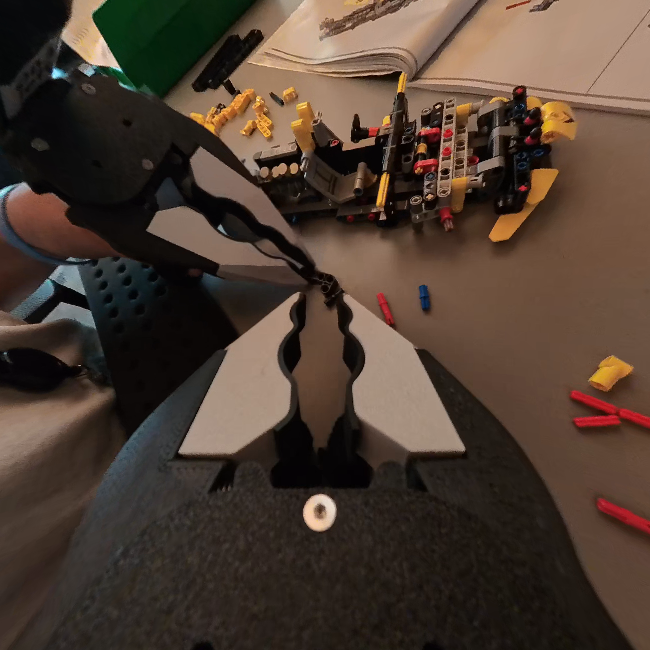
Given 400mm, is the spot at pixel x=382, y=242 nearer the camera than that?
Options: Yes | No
Yes

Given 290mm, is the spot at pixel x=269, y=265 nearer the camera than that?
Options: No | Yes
Yes

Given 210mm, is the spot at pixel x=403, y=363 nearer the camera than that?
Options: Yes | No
Yes

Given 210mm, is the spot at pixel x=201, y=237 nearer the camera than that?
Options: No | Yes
Yes

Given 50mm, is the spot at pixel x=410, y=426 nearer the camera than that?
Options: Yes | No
No

